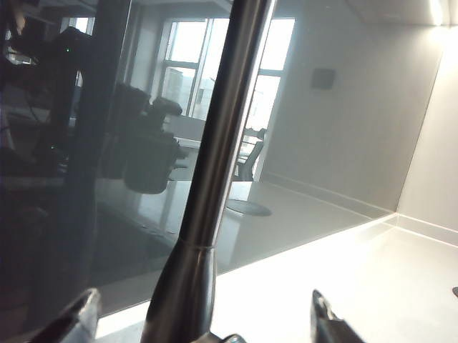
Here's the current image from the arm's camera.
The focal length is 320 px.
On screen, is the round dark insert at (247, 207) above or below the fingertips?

above

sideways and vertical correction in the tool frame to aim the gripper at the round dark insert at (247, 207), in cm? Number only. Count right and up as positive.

(2.2, -15.2)

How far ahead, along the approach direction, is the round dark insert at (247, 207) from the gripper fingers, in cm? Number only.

26.3

